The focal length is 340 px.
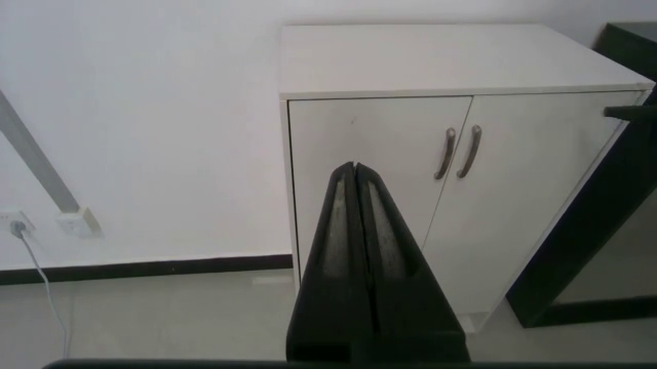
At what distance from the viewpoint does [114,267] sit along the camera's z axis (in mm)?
1048

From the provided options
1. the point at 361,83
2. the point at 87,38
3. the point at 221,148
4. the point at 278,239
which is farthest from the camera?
the point at 278,239

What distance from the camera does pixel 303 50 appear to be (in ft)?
1.733

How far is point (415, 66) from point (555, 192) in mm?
358

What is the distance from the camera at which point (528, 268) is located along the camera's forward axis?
0.955m

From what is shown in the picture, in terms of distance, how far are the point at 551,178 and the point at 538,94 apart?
19.0 cm

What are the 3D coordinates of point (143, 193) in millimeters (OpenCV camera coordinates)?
(-478, 10, 873)

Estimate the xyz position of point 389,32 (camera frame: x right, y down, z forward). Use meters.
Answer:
(0.113, -0.285, 0.608)

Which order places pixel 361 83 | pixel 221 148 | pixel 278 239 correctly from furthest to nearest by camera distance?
pixel 278 239
pixel 221 148
pixel 361 83

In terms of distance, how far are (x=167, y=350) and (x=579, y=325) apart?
1260 mm

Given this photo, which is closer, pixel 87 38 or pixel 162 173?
pixel 87 38

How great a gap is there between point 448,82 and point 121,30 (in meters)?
0.586

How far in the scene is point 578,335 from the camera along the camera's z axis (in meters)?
1.039

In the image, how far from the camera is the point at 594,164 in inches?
22.21

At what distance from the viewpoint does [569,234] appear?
0.802 metres

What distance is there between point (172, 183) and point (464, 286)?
2.515ft

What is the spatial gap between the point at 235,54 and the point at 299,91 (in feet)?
1.057

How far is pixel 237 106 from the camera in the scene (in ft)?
2.397

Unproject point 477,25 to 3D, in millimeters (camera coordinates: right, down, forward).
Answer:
(299, -326, 664)

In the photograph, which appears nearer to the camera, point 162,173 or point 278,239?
point 162,173

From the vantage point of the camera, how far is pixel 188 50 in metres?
0.650

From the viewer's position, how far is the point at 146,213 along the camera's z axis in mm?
921
